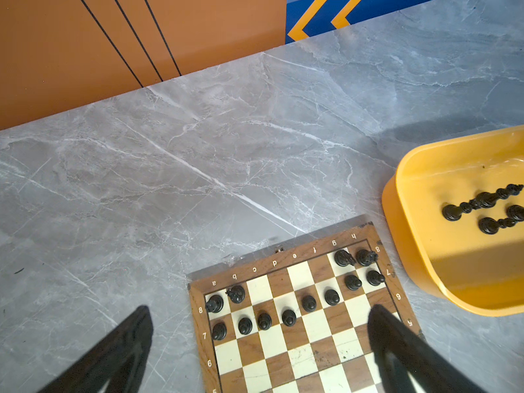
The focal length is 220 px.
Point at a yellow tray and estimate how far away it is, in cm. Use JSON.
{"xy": [509, 272], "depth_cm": 25.9}
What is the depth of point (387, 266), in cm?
25.9
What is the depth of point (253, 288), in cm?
26.1
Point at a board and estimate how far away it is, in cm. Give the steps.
Location: (315, 355)
Edge pixels: (201, 364), (406, 297)
Size in the image = √((406 - 201)² + (364 - 297)²) = 216 px
Actual size ≈ 23.8 cm
Depth = focal length · actual size / size in the image = 220 · 23.8 / 216 = 24.2 cm
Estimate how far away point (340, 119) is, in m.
0.343
